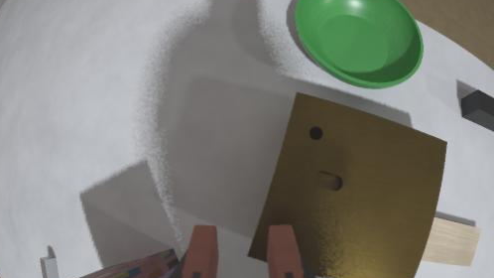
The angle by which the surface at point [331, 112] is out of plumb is 90°.
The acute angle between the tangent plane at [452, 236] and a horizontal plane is 0°.
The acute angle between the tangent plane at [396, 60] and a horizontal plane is 39°.
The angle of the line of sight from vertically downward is 14°.
